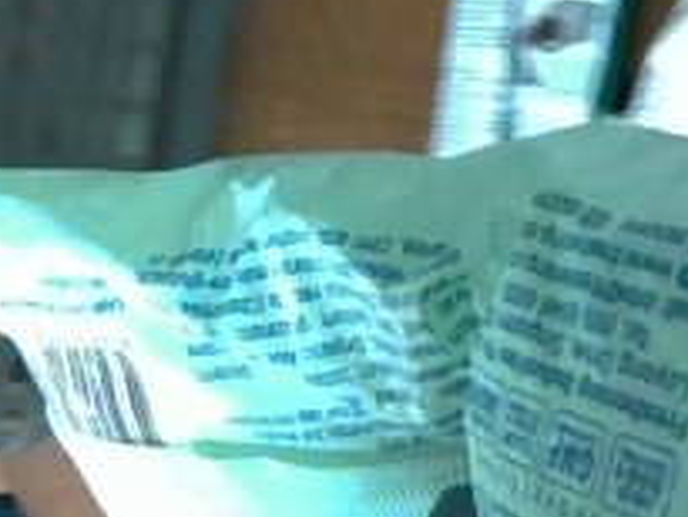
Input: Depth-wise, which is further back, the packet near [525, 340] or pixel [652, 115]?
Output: pixel [652, 115]
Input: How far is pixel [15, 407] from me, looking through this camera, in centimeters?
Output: 69.7 centimeters
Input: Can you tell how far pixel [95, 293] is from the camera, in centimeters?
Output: 12.3 centimeters
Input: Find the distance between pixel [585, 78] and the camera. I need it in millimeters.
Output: 379 millimeters
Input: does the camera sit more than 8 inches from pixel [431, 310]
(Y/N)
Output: N
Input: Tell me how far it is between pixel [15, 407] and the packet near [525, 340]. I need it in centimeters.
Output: 65.5 centimeters
